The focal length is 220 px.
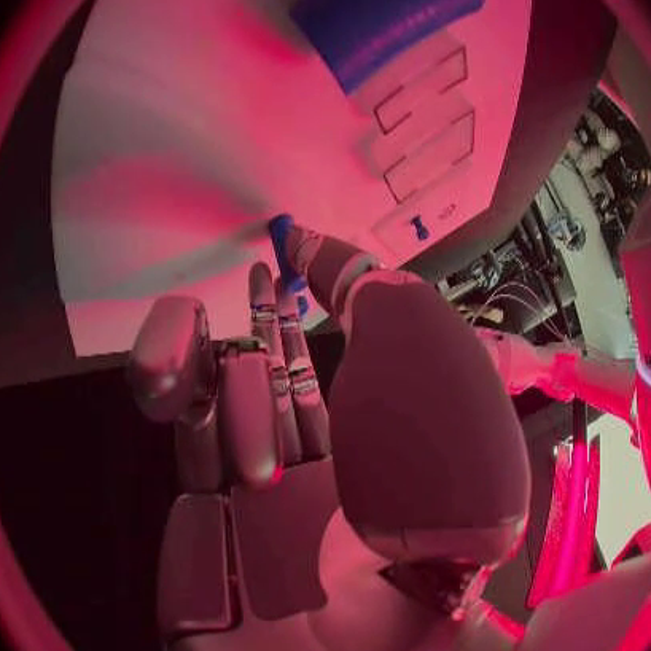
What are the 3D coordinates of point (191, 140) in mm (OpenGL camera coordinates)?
(-59, 64, -70)

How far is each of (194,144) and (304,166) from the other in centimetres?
6.1

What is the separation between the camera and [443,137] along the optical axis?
10.0cm

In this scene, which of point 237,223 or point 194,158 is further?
point 237,223

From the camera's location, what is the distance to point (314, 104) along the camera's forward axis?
8.1cm

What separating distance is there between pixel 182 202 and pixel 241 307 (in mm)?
141

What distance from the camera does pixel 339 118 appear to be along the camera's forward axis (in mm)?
92

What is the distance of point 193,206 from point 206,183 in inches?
0.55

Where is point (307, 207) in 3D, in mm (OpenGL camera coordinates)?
(-13, 66, -143)

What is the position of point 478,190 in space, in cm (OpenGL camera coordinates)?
(18.4, 13.5, -20.1)

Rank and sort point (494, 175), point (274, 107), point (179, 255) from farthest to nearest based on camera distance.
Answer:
point (494, 175) > point (179, 255) > point (274, 107)

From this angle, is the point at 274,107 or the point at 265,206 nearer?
the point at 274,107

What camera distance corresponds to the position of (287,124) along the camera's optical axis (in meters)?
0.09

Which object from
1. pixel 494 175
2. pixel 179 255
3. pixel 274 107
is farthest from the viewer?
pixel 494 175

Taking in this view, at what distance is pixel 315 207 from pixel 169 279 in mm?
114

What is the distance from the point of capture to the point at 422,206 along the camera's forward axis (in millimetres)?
186

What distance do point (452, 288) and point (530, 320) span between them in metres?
0.62

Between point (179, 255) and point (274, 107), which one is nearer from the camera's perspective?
point (274, 107)

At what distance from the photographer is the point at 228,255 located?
14.6 cm

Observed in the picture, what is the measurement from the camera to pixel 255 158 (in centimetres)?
9.4

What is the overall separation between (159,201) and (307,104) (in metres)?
0.08

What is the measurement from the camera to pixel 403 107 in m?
0.08

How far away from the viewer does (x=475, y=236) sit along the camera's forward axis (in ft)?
1.21
